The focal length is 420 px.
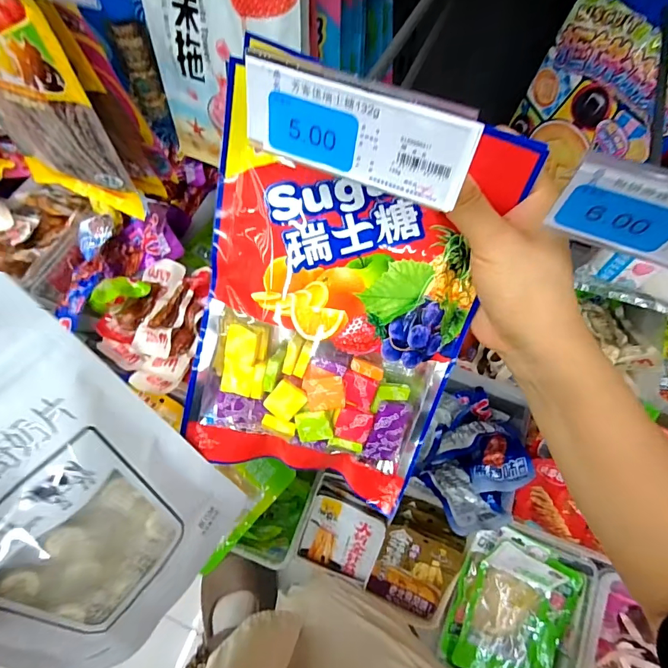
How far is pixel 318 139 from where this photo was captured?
0.195m

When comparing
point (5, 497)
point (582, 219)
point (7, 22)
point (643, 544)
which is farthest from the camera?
point (7, 22)

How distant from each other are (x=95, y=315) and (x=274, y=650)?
46.6 cm

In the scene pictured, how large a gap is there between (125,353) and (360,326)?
43.5cm

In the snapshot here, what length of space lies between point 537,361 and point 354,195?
137mm

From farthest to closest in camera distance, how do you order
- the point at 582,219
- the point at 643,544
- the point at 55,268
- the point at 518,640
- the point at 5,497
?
the point at 55,268, the point at 518,640, the point at 643,544, the point at 5,497, the point at 582,219

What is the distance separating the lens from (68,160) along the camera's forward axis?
1.436 ft

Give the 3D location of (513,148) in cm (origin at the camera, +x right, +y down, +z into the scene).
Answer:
(9.1, -9.4, 21.4)

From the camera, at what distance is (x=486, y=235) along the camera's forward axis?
216mm

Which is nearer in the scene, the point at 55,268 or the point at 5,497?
the point at 5,497

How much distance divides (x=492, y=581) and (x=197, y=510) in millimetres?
416

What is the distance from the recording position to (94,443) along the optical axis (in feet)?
0.802

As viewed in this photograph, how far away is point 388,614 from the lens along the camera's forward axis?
1.694 ft

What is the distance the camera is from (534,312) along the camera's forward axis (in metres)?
0.219

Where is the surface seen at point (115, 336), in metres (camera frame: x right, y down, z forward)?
(-0.290, 0.003, 0.563)

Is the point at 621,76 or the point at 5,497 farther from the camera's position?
the point at 621,76

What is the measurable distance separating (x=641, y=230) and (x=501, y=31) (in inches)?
14.51

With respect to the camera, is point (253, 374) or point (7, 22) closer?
point (253, 374)

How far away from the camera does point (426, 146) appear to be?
7.03 inches

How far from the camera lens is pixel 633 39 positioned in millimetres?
329

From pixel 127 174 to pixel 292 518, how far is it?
0.467m

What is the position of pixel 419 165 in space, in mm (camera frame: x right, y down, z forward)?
(38, -74, 185)

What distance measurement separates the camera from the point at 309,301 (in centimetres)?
24.8
